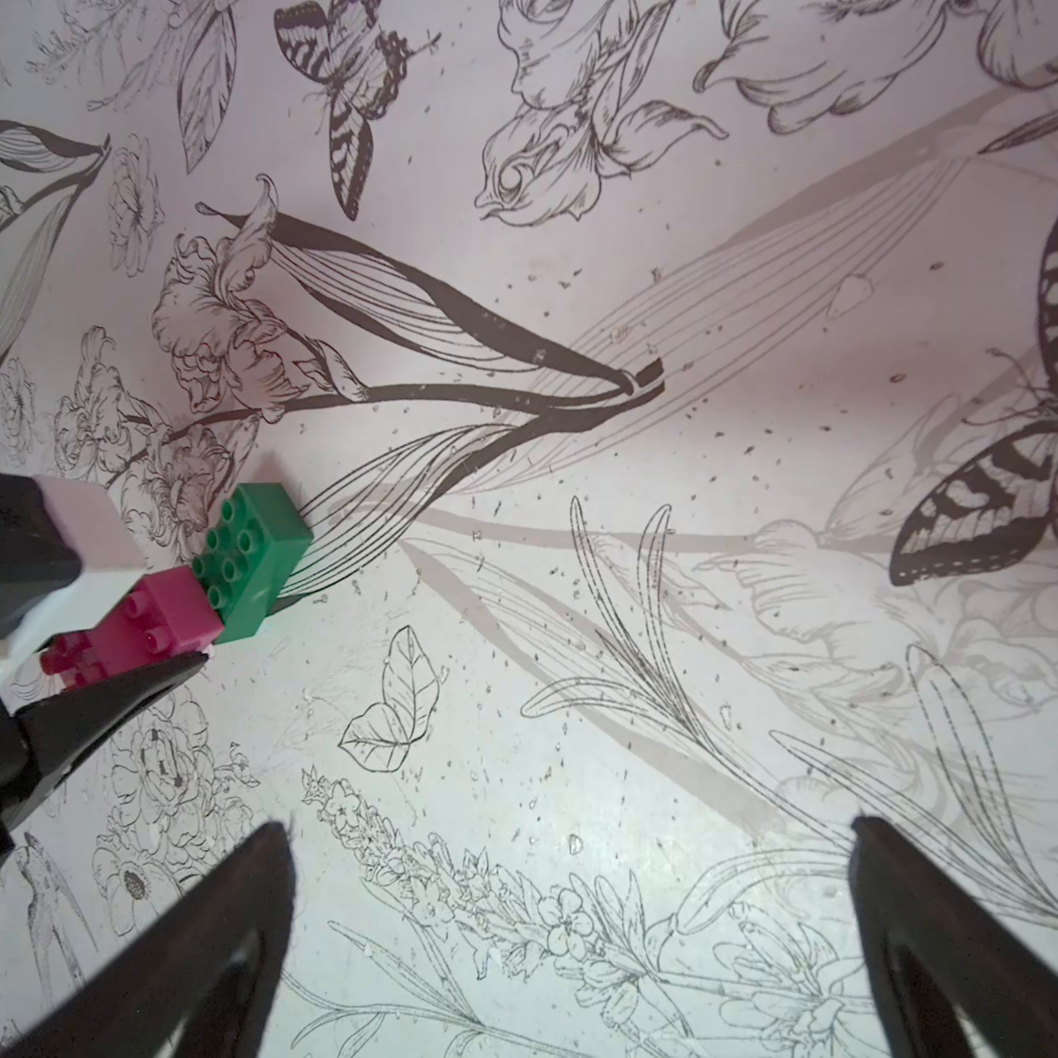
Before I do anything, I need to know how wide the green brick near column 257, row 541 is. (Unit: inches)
1.4

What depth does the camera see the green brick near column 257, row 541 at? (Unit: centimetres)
24.0

